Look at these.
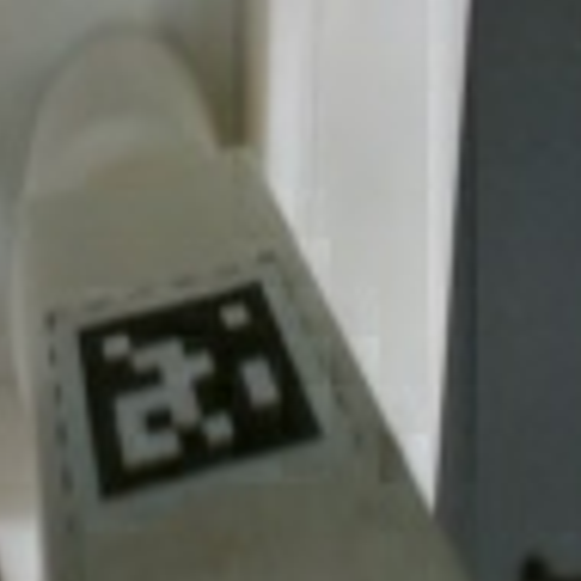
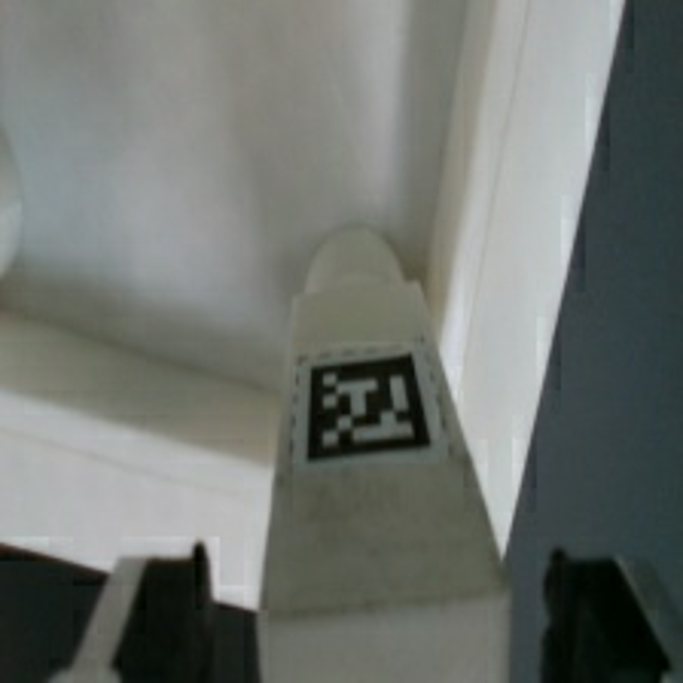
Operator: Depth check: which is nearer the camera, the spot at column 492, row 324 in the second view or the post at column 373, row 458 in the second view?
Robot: post at column 373, row 458 in the second view
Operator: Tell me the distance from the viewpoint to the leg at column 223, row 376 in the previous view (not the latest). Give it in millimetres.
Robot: 100
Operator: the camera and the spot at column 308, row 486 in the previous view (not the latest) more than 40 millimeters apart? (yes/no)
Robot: yes
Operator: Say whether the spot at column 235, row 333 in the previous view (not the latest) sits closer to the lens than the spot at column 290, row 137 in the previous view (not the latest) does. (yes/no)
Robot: yes
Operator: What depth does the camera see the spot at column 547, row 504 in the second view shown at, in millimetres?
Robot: 168
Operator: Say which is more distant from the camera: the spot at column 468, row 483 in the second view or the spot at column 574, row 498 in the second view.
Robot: spot at column 574, row 498 in the second view
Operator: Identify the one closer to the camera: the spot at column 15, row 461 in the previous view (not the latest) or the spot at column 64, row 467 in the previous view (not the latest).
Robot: spot at column 64, row 467 in the previous view (not the latest)
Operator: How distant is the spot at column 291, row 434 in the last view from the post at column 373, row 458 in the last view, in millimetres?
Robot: 15
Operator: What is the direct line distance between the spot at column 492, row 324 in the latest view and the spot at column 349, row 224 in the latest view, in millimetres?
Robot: 46
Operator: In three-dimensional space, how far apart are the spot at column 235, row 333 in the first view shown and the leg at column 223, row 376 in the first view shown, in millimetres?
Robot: 5
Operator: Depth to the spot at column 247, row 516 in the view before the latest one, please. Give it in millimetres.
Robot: 87
